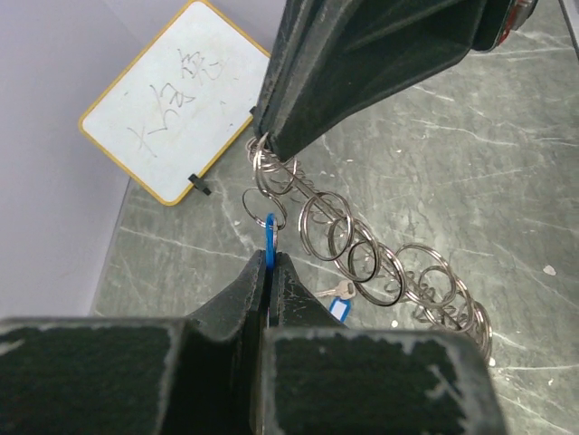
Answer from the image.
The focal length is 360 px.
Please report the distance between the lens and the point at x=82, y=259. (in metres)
0.607
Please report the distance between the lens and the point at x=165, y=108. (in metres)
0.574
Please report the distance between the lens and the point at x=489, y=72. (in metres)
0.462
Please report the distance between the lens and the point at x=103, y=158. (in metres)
0.656
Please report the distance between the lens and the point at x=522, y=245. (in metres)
0.363
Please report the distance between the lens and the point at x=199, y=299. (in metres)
0.504
